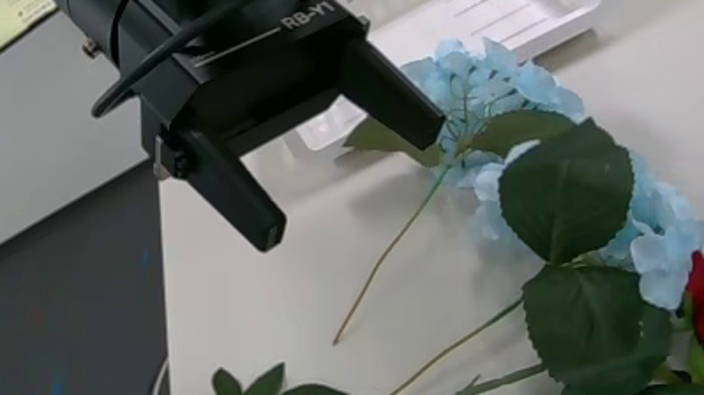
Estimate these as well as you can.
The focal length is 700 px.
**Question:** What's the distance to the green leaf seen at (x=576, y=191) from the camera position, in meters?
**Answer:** Approx. 0.458 meters

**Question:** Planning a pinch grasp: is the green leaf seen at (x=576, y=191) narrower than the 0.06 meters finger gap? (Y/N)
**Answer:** N

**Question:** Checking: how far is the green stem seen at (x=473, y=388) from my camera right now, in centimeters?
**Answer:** Approx. 46.2 centimeters

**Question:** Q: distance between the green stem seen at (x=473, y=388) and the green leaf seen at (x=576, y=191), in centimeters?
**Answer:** Approx. 14.8 centimeters

